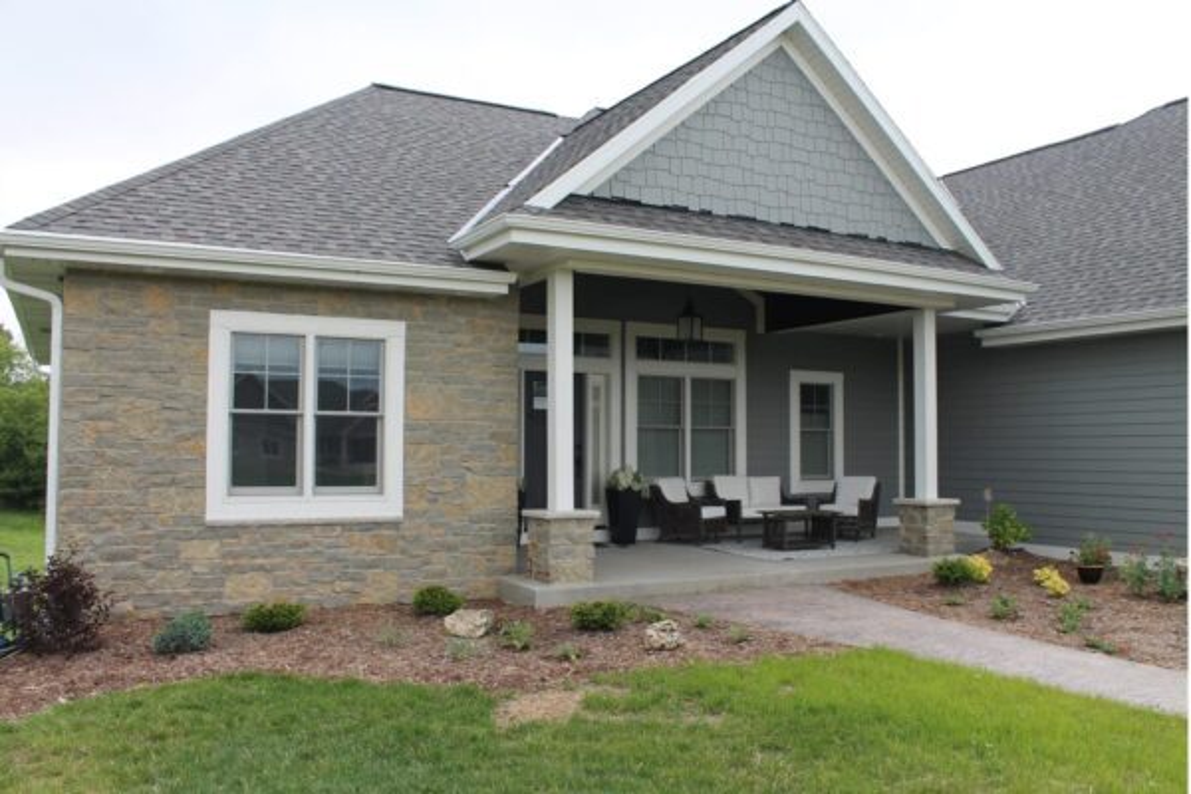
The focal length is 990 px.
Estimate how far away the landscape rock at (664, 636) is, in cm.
711.3
